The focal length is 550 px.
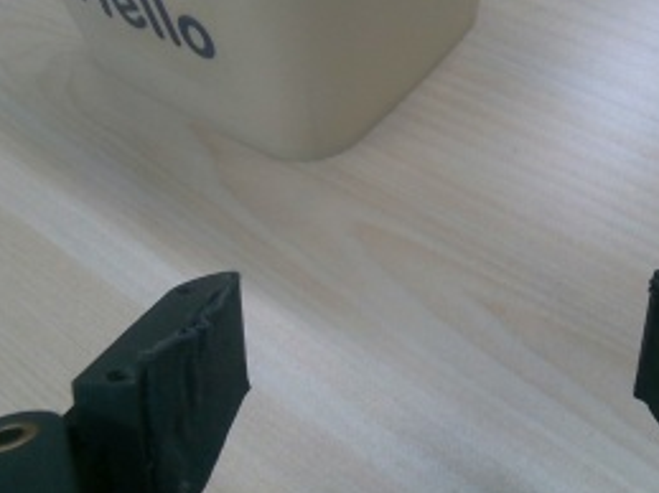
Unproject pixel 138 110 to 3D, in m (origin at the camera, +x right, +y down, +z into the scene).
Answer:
(-0.077, -0.056, 0.239)

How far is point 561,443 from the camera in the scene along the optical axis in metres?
0.145

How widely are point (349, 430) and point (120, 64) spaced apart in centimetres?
17.7

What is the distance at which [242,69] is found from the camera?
7.35 inches

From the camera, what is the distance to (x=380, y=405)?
15.6 cm

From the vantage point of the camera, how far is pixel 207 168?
0.216 meters

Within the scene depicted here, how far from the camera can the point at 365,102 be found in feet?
0.681

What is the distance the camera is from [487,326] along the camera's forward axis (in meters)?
0.168

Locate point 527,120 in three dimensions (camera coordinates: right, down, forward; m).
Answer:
(0.082, -0.052, 0.220)

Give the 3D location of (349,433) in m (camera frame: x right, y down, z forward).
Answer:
(0.006, 0.052, 0.153)

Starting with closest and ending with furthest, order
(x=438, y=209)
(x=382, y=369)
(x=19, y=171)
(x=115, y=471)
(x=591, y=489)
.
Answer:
(x=115, y=471) < (x=591, y=489) < (x=382, y=369) < (x=438, y=209) < (x=19, y=171)

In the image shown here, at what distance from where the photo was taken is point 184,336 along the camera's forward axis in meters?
0.076

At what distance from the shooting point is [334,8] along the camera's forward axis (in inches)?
6.67

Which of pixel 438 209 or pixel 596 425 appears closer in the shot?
pixel 596 425

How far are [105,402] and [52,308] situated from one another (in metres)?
0.135

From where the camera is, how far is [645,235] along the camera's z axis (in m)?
0.183

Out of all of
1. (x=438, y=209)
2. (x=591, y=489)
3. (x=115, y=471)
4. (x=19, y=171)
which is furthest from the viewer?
(x=19, y=171)

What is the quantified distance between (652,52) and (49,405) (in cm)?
27.7

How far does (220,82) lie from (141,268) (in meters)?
0.070

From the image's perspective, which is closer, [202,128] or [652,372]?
[652,372]

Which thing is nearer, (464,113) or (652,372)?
(652,372)

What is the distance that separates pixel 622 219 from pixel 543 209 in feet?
0.093

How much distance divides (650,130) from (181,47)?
182mm
